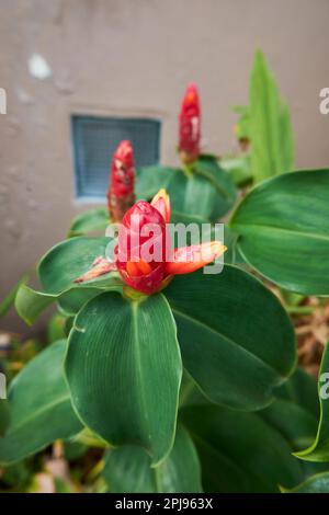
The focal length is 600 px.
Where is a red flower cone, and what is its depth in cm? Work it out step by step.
Pixel: (152, 249)
Endpoints: (76, 279), (218, 241)
Apparent size = sqrt((218 - 76)^2 + (279 - 241)^2) = 147 px
True size: about 10.7 cm
Distance from the camera = focal length * true size / apparent size = 600 * 10.7 / 147 = 43.7 cm
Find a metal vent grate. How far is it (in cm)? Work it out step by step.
Pixel: (104, 146)
Endpoints: (75, 169), (158, 121)
Apparent size = sqrt((158 - 75)^2 + (169 - 121)^2) = 96 px
True size: about 15.0 cm
Distance from the camera = focal length * true size / apparent size = 600 * 15.0 / 96 = 93.8 cm
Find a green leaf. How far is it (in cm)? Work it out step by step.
Pixel: (126, 372)
Endpoints: (113, 293), (152, 461)
Apparent size = sqrt((152 - 113)^2 + (461 - 293)^2) = 172 px
True size: about 13.1 cm
Distance from the camera = focal length * true size / apparent size = 600 * 13.1 / 172 = 45.7 cm
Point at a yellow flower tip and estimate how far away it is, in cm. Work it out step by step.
Pixel: (162, 204)
Endpoints: (159, 190), (167, 222)
Apparent size = sqrt((167 - 159)^2 + (222 - 190)^2) = 33 px
True size: about 2.6 cm
Distance from the camera = focal length * true size / apparent size = 600 * 2.6 / 33 = 47.3 cm
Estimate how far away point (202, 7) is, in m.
0.884
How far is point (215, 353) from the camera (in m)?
0.506
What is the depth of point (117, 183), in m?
0.550
